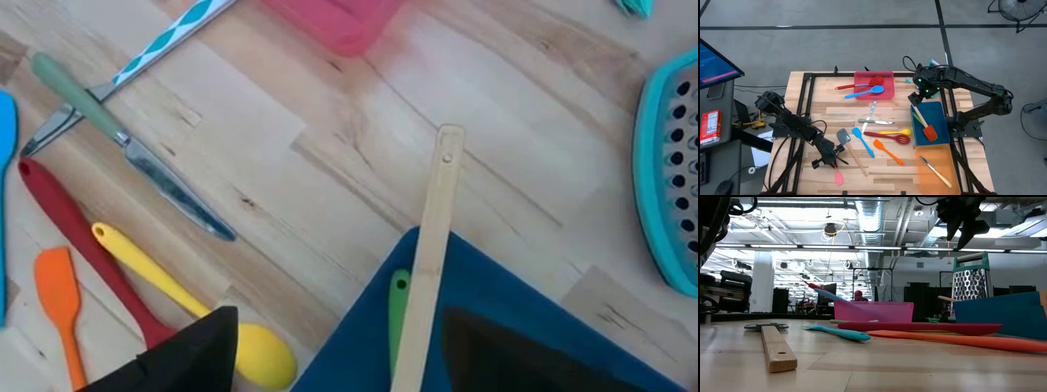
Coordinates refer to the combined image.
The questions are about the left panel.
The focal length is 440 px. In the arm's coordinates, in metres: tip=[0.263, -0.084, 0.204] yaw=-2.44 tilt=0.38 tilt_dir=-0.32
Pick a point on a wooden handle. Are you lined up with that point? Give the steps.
Wooden handle: pixel (423, 299)
Where the gripper would land: (375, 262)
Error right in the image ≈ 0.029 m
Error up in the image ≈ -0.018 m
Image right, in the arm's axes = (cos(yaw), sin(yaw)) = (cos(-2.44), sin(-2.44)) = (-0.764, -0.645)
Image up, in the arm's axes = (-sin(yaw), cos(yaw)) = (0.645, -0.764)
Move = error right × image right + error up × image up = 0.029 × (-0.764, -0.645) + (-0.018) × (0.645, -0.764) = (-0.034, -0.005) m
Target = tip + move = (0.263, -0.084) + (-0.034, -0.005) = (0.229, -0.089) m
Distance to move = √((-0.034)² + (-0.005)²) = 0.034 m
Lined up (within 0.02 m)? 0.034 ≥ 0.02, so no
